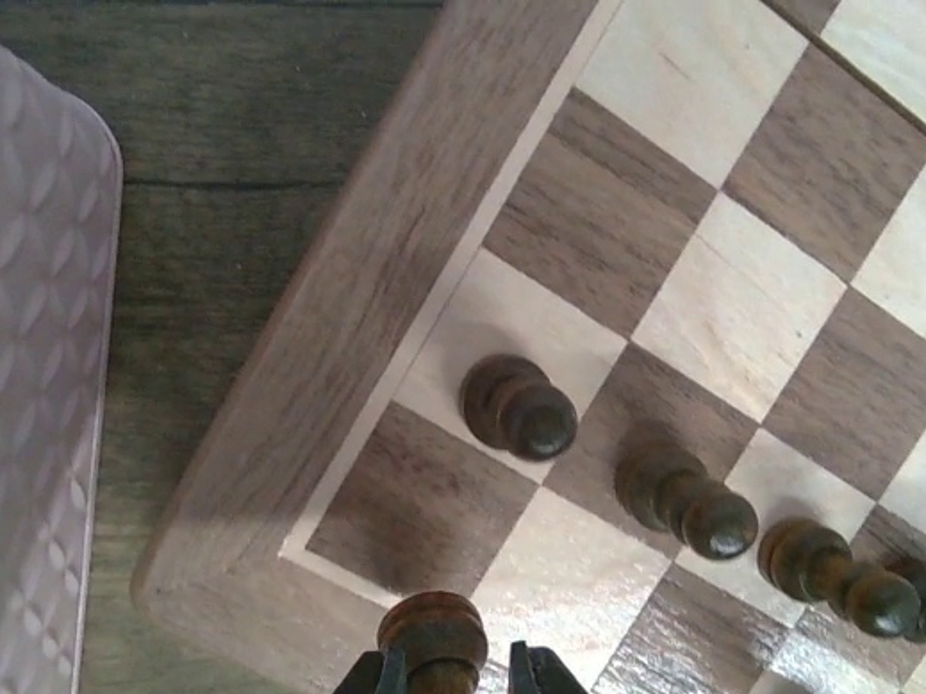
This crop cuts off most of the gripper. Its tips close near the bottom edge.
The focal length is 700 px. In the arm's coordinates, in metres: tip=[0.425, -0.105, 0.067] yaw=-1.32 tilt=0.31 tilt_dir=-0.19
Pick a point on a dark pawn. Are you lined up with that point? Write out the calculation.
Dark pawn: pixel (516, 414)
Spot straight below the gripper: (459, 689)
Error right in the image ~ 0.008 m
Error up in the image ~ 0.037 m
Image right, in the arm's axes = (cos(yaw), sin(yaw)) = (cos(-1.32), sin(-1.32)) = (0.248, -0.969)
Image up, in the arm's axes = (-sin(yaw), cos(yaw)) = (0.969, 0.248)
Move = error right * image right + error up * image up = 0.008 * (0.248, -0.969) + 0.037 * (0.969, 0.248) = (0.038, 0.001) m
Target = tip + move = (0.425, -0.105) + (0.038, 0.001) = (0.463, -0.104) m
Length of the move = sqrt(0.038**2 + 0.001**2) = 0.038 m
Lined up (within 0.02 m)? 0.038 >= 0.02, so no
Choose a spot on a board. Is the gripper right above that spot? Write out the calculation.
Board: pixel (707, 206)
Spot straight below the gripper: (459, 689)
Error right in the image ~ 0.048 m
Error up in the image ~ 0.069 m
Image right, in the arm's axes = (cos(yaw), sin(yaw)) = (cos(-1.32), sin(-1.32)) = (0.248, -0.969)
Image up, in the arm's axes = (-sin(yaw), cos(yaw)) = (0.969, 0.248)
Move = error right * image right + error up * image up = 0.048 * (0.248, -0.969) + 0.069 * (0.969, 0.248) = (0.079, -0.029) m
Target = tip + move = (0.425, -0.105) + (0.079, -0.029) = (0.504, -0.134) m
Length of the move = sqrt(0.079**2 + (-0.029)**2) = 0.084 m
Lined up (within 0.02 m)? 0.084 >= 0.02, so no
